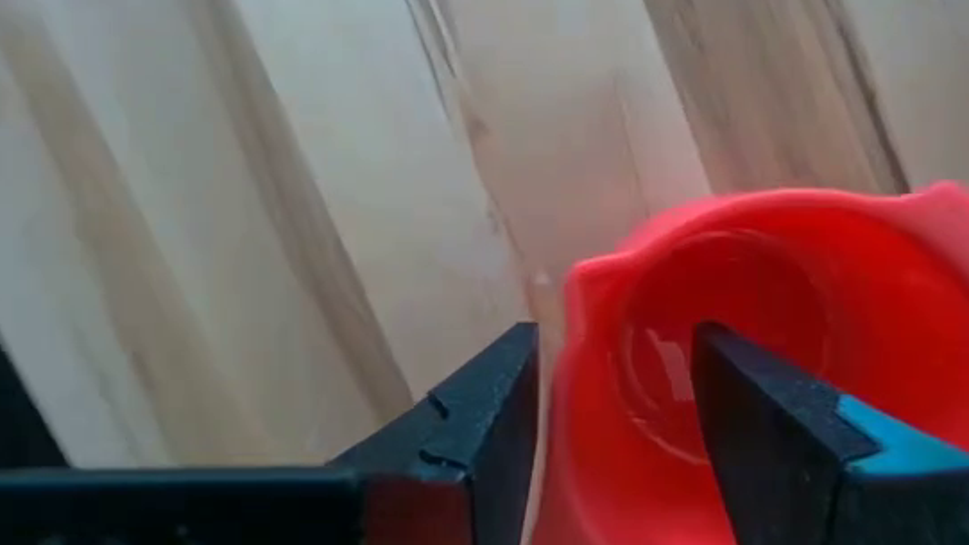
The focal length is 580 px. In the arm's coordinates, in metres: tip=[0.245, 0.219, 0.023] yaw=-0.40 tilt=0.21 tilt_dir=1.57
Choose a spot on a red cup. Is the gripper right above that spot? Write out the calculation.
Red cup: pixel (826, 334)
Going straight down, the gripper lands at: (624, 305)
Offset right in the picture ≈ 0.047 m
Offset up in the picture ≈ -0.006 m
Picture right, in the arm's axes = (cos(yaw), sin(yaw)) = (cos(-0.40), sin(-0.40)) = (0.921, -0.389)
Picture up, in the arm's axes = (-sin(yaw), cos(yaw)) = (0.389, 0.921)
Move = offset right · picture right + offset up · picture up = 0.047 · (0.921, -0.389) + (-0.006) · (0.389, 0.921) = (0.041, -0.024) m
New position = tip + move = (0.245, 0.219) + (0.041, -0.024) = (0.286, 0.195) m
Distance to move = √(0.041² + (-0.024)²) = 0.048 m
Lined up (within 0.02 m)? 0.048 ≥ 0.02, so no
